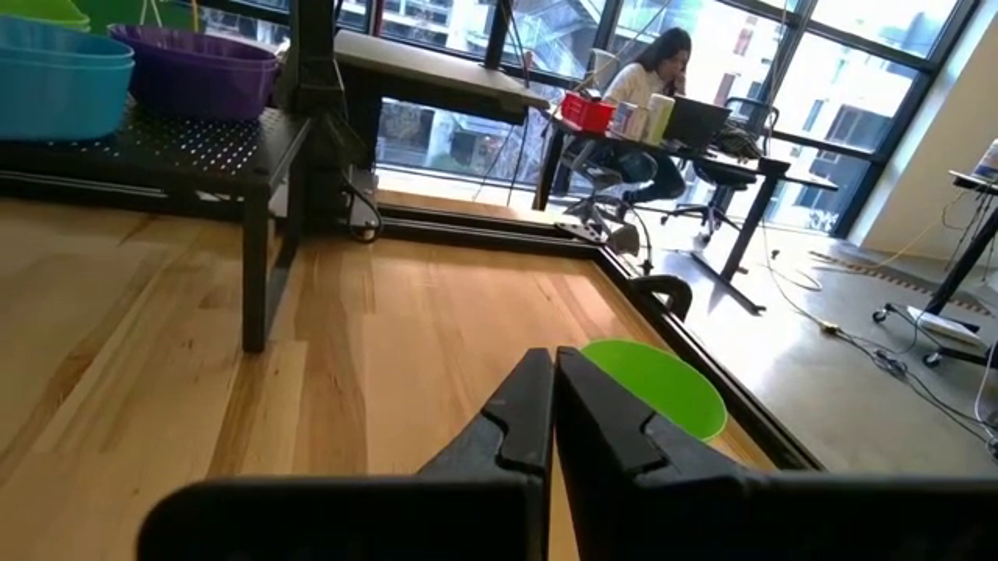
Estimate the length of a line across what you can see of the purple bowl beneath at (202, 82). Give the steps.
True size ≈ 4.1 cm
Edges: (198, 117), (205, 64)
Size in the image = sqrt((205 - 198)^2 + (117 - 64)^2) = 53 px
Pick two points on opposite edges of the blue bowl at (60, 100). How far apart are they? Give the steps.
True size ≈ 4.2 cm
Edges: (67, 66), (67, 139)
Size in the image = 139 - 66 = 73 px
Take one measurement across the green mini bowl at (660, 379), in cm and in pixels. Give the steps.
True size ≈ 10.9 cm
Edges: (608, 340), (723, 426)
Size in the image = sqrt((723 - 608)^2 + (426 - 340)^2) = 144 px
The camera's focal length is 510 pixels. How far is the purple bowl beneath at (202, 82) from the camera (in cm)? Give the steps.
Depth = focal length * true size / size in the image = 510 * 4.1 / 53 = 39.5 cm
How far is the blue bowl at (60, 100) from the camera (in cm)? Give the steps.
Depth = focal length * true size / size in the image = 510 * 4.2 / 73 = 29.3 cm
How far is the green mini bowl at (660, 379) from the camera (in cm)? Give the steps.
Depth = focal length * true size / size in the image = 510 * 10.9 / 144 = 38.6 cm
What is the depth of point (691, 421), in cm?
40.0
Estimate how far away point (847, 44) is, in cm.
386.4
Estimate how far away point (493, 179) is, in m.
3.52
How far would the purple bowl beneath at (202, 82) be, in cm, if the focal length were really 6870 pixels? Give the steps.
Depth = focal length * true size / size in the image = 6870 * 4.1 / 53 = 531.5 cm
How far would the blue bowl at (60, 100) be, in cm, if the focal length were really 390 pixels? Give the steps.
Depth = focal length * true size / size in the image = 390 * 4.2 / 73 = 22.4 cm
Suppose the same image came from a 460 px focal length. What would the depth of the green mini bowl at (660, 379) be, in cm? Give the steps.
Depth = focal length * true size / size in the image = 460 * 10.9 / 144 = 34.8 cm
